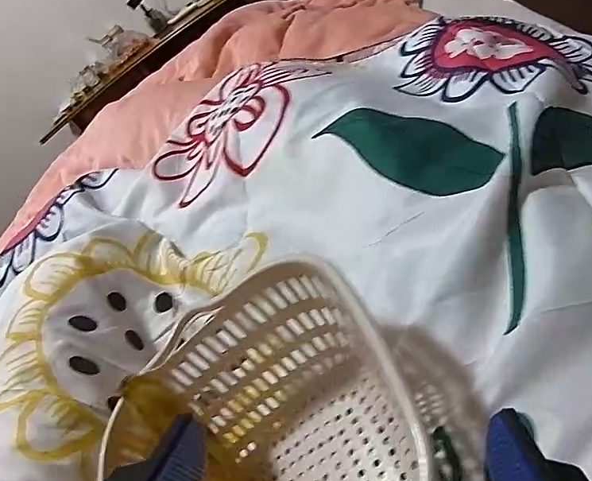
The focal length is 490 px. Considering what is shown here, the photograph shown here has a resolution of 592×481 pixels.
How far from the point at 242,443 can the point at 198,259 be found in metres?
0.148

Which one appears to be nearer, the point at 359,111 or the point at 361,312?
the point at 361,312

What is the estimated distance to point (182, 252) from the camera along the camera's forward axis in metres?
0.392

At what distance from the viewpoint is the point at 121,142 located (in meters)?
0.793

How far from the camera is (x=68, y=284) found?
335 millimetres

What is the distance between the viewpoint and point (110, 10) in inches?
96.05

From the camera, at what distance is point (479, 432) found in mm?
165

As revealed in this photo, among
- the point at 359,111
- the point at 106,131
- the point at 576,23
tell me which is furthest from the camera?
the point at 576,23

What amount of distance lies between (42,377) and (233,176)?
8.68 inches

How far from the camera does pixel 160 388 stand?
0.239 metres

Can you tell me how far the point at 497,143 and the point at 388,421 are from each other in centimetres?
17.7

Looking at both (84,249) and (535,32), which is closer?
(84,249)

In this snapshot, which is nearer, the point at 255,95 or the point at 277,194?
the point at 277,194

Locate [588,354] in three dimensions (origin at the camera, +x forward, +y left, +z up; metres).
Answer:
(0.161, -0.113, -0.042)

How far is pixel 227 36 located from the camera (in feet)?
3.391

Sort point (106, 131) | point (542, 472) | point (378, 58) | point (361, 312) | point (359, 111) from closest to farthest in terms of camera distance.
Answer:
point (542, 472)
point (361, 312)
point (359, 111)
point (378, 58)
point (106, 131)

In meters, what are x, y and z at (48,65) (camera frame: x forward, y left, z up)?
(2.555, 1.505, 1.076)

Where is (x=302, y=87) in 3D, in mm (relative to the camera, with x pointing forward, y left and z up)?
(421, -4, 136)

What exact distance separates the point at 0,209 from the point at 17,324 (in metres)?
3.345

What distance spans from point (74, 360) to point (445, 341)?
219mm

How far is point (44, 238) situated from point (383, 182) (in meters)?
0.375

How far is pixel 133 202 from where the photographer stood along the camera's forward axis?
1.545ft

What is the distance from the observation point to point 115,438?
0.220m
